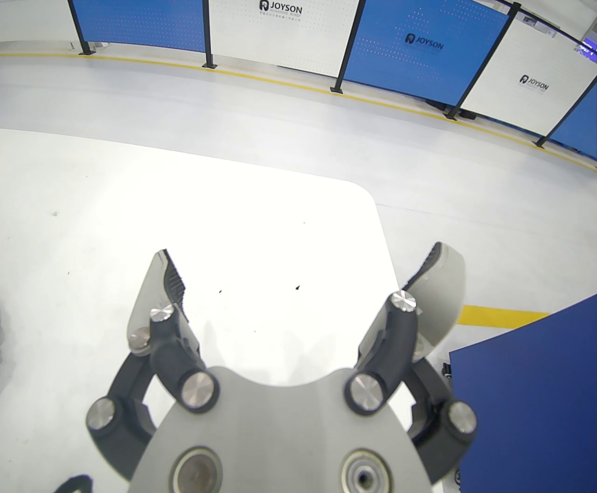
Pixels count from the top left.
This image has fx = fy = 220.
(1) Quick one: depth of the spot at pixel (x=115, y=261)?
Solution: The camera is 26.3 centimeters from the spot at pixel (x=115, y=261).
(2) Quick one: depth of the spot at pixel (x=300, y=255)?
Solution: The camera is 31.0 centimeters from the spot at pixel (x=300, y=255).
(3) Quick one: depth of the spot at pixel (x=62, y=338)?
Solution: The camera is 20.5 centimeters from the spot at pixel (x=62, y=338).
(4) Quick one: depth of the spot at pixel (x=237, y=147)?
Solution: The camera is 152.6 centimeters from the spot at pixel (x=237, y=147).
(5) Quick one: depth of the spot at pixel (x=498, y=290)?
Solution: The camera is 113.7 centimeters from the spot at pixel (x=498, y=290).
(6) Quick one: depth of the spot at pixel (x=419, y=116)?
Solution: The camera is 241.5 centimeters from the spot at pixel (x=419, y=116).
